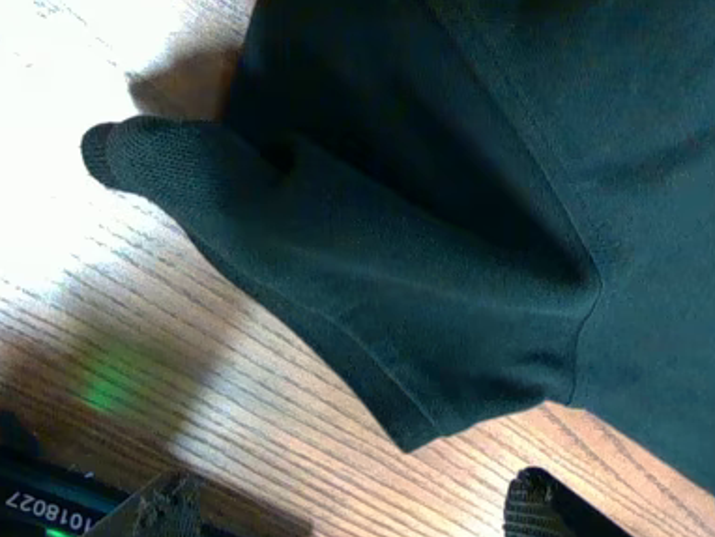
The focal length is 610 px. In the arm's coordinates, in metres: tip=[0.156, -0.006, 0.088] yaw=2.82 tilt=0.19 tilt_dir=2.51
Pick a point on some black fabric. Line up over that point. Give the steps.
Black fabric: at (564, 178)
Where the gripper would land: (293, 252)
Gap right in the image ≈ 0.085 m
Gap up in the image ≈ 0.014 m
Image right, in the arm's axes = (cos(yaw), sin(yaw)) = (cos(2.82), sin(2.82)) = (-0.949, 0.316)
Image up, in the arm's axes = (-sin(yaw), cos(yaw)) = (-0.316, -0.949)
Move = gap right · image right + gap up · image up = 0.085 · (-0.949, 0.316) + 0.014 · (-0.316, -0.949) = (-0.085, 0.014) m
Target = tip + move = (0.156, -0.006) + (-0.085, 0.014) = (0.071, 0.008) m
Distance to move = √((-0.085)² + 0.014²) = 0.086 m
Lined up before moving (within 0.02 m)? 0.086 ≥ 0.02, so no
